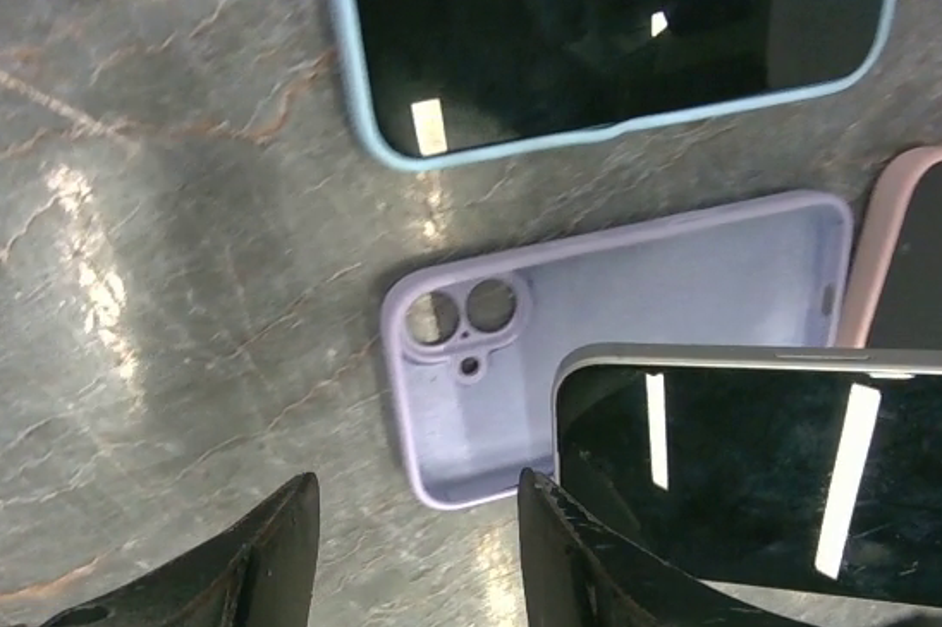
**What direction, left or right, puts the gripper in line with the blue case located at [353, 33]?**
left

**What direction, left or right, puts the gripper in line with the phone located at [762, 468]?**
right

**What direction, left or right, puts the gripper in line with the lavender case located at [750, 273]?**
right

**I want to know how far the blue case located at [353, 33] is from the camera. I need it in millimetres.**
149

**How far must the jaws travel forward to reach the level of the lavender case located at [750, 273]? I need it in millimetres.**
89

